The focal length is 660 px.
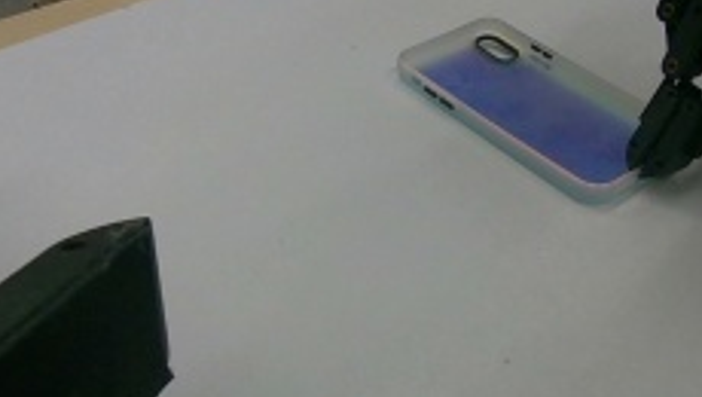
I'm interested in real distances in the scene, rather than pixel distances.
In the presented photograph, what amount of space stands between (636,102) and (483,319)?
17.1cm

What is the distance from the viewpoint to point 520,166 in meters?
0.303

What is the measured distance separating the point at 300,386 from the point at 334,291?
42 mm

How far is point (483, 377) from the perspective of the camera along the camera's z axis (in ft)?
0.704

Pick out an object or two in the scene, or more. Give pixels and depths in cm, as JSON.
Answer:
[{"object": "rim there", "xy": [596, 193], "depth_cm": 28.0}]

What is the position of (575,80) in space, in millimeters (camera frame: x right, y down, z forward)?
(124, -65, 353)

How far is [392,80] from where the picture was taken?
0.368 m

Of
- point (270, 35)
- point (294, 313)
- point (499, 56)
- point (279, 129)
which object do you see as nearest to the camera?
point (294, 313)

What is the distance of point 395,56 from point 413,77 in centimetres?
3.2

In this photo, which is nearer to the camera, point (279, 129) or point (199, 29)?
point (279, 129)

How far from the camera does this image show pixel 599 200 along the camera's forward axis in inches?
10.99

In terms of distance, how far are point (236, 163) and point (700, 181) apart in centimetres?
21.4

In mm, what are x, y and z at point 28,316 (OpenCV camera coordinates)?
(-32, 12, 71)

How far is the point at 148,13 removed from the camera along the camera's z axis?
0.451m

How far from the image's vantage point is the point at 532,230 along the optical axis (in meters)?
0.268

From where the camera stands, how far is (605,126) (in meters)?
0.317

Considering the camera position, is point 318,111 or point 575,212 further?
point 318,111

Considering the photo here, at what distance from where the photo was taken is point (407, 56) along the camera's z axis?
0.380 metres
